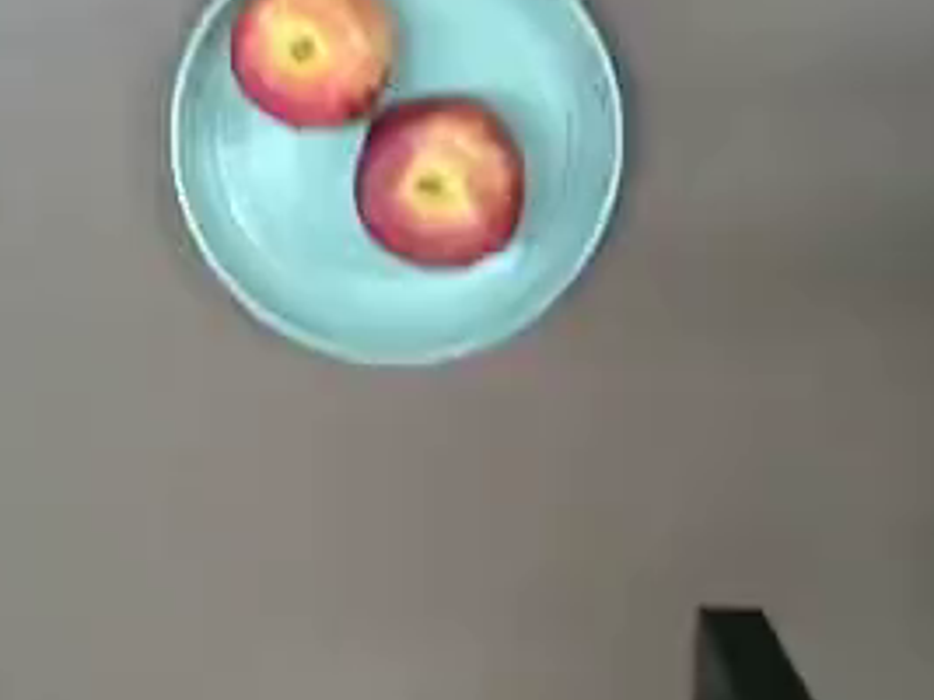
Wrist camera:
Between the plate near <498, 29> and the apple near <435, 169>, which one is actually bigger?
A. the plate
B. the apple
A. the plate
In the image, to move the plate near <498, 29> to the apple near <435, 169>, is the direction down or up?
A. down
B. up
A. down
